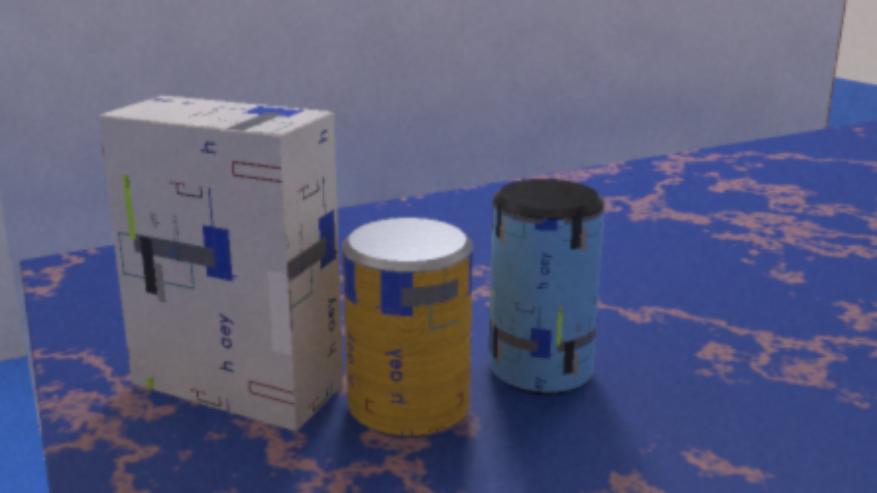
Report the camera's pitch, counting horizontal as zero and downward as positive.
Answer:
22 degrees.
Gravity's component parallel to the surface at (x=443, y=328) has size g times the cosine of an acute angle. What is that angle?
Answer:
0 degrees.
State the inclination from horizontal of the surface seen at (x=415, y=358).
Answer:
90 degrees.
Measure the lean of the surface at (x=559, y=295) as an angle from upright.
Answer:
0 degrees.
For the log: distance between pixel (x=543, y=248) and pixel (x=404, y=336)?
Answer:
10 cm.
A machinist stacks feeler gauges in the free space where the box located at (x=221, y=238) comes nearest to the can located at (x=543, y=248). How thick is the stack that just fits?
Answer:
9 cm.
